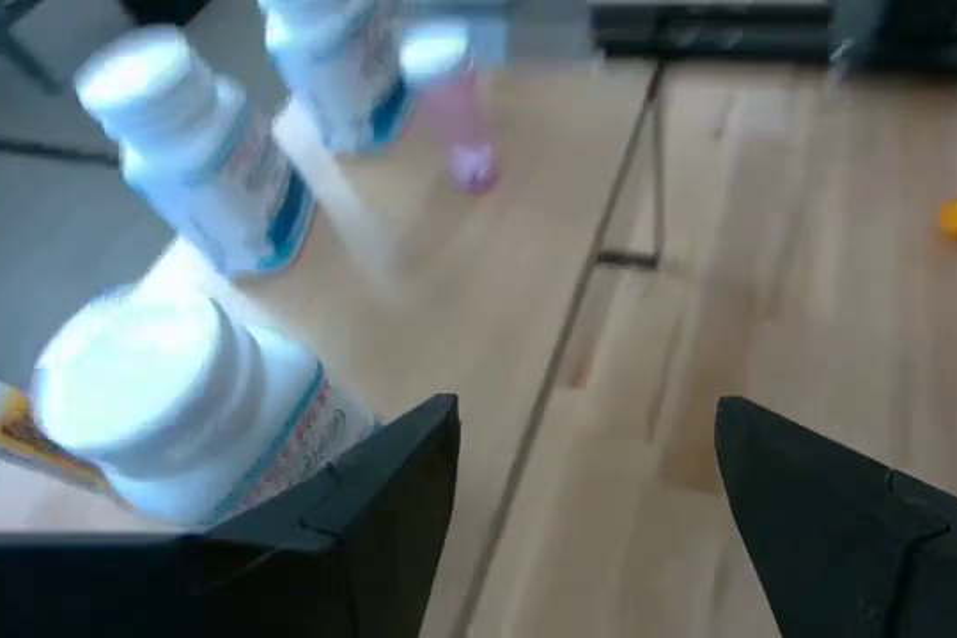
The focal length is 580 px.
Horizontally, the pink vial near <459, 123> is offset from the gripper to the left.
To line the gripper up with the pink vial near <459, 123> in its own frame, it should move 46 mm to the left and 53 mm up.
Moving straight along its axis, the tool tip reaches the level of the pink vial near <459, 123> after 146 mm.
